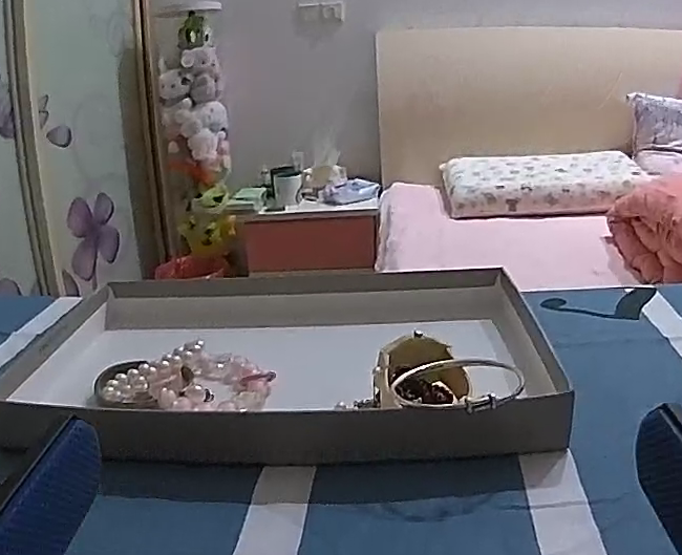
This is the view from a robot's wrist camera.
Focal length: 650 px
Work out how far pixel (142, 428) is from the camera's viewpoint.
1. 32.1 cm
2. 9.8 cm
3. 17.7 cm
1.
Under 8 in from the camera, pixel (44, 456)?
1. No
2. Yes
2.
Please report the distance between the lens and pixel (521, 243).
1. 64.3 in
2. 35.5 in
1.
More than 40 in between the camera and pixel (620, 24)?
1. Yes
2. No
1.
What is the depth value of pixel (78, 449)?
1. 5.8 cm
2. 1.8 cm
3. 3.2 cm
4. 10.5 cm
4.
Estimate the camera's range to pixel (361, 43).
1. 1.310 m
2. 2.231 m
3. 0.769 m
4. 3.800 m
2.
